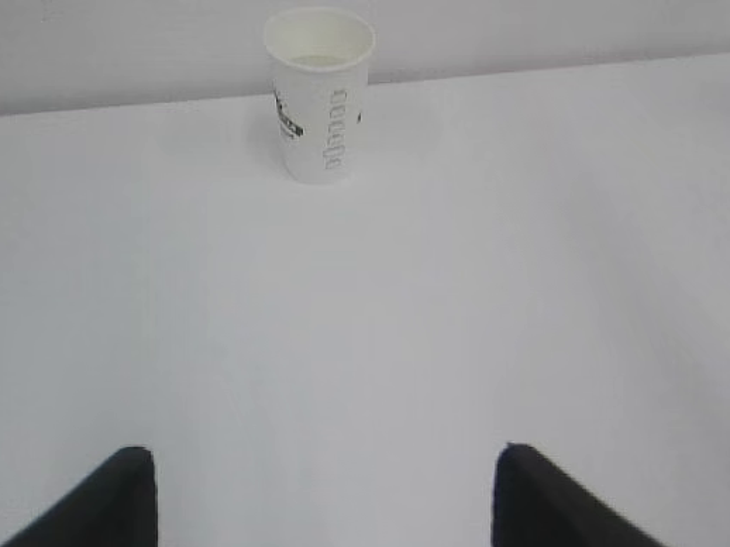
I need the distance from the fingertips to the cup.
Around 0.426 m to the cup.

